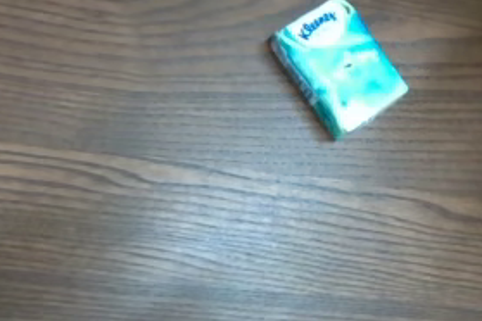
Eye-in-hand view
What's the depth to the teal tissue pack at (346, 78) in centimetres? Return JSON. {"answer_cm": 33.7}
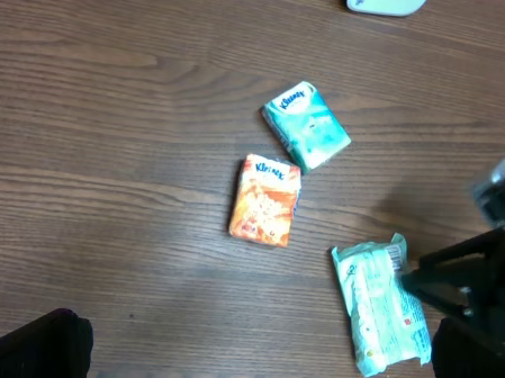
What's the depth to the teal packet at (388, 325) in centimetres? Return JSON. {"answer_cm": 33.9}
